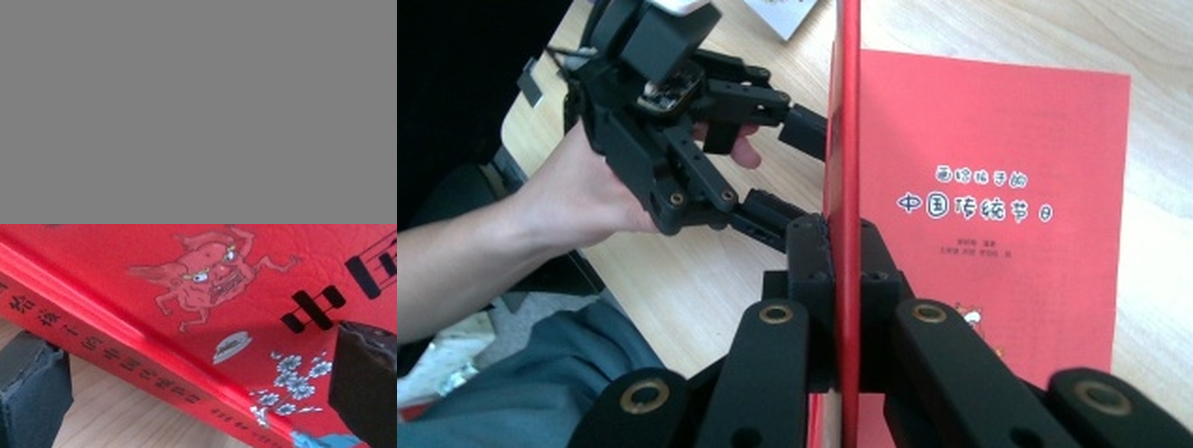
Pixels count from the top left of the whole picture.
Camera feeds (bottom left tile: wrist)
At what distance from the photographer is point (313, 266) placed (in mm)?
88

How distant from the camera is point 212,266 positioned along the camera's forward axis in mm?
84

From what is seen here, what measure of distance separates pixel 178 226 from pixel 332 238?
0.112 feet

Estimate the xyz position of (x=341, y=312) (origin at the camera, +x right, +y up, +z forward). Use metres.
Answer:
(0.036, 0.006, 0.098)

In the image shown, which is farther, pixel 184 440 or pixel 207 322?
pixel 184 440

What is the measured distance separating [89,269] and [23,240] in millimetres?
15

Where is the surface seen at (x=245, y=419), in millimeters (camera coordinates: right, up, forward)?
(15, -28, 125)

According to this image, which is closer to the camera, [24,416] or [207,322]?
[24,416]

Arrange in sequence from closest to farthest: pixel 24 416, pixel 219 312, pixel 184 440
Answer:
1. pixel 24 416
2. pixel 219 312
3. pixel 184 440

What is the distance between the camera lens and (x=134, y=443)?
0.193 metres

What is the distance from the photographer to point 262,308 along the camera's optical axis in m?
0.094

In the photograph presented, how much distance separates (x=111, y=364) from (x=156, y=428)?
0.417ft

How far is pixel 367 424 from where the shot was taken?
0.088 m

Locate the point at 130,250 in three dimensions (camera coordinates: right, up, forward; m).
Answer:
(-0.015, 0.018, 0.079)

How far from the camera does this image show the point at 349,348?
0.303 feet

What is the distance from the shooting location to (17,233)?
0.072 m

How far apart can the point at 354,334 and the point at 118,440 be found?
0.440ft

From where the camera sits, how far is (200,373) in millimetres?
102

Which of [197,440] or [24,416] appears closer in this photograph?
[24,416]

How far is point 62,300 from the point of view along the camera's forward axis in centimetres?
7.7

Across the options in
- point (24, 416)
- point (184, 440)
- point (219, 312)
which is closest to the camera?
point (24, 416)
